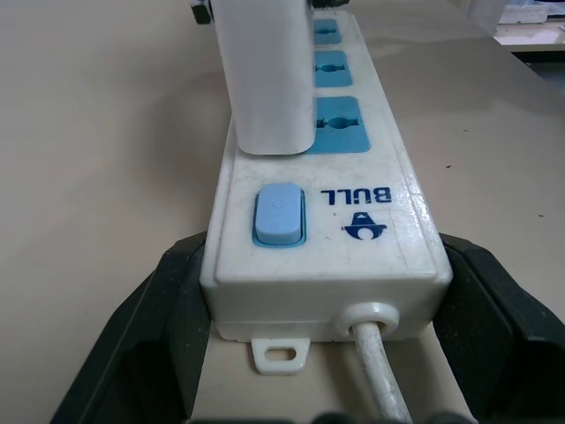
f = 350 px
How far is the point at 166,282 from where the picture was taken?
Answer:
~7.1 centimeters
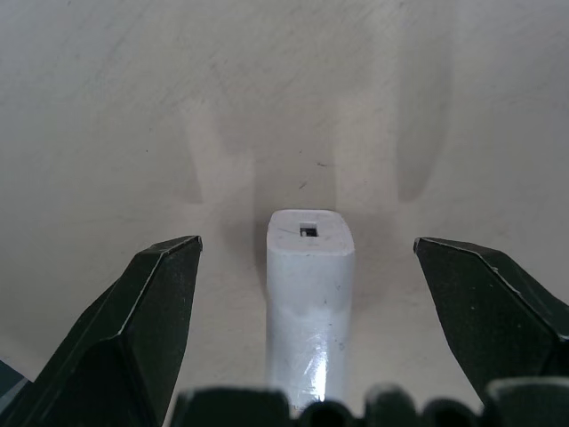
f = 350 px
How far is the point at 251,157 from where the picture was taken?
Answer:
~10.7 centimeters
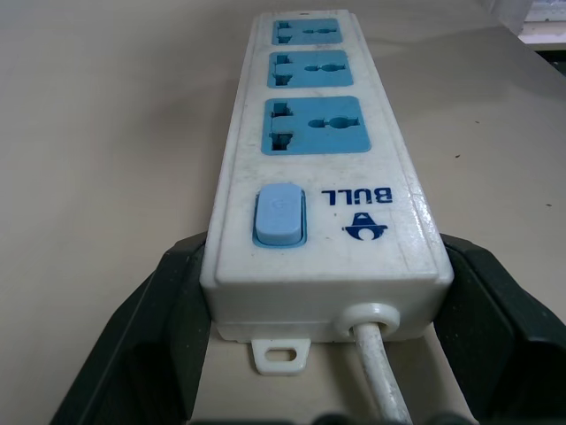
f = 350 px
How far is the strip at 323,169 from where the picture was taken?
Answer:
~9.8 centimeters
